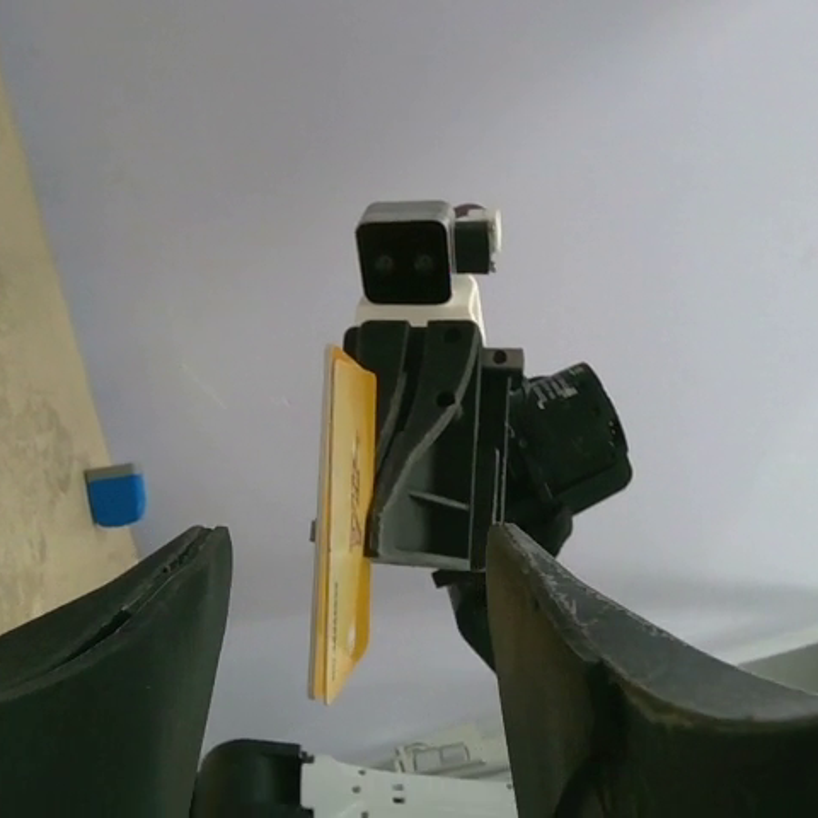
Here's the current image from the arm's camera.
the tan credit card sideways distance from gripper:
Left by 4 mm.
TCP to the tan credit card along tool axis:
61 mm.
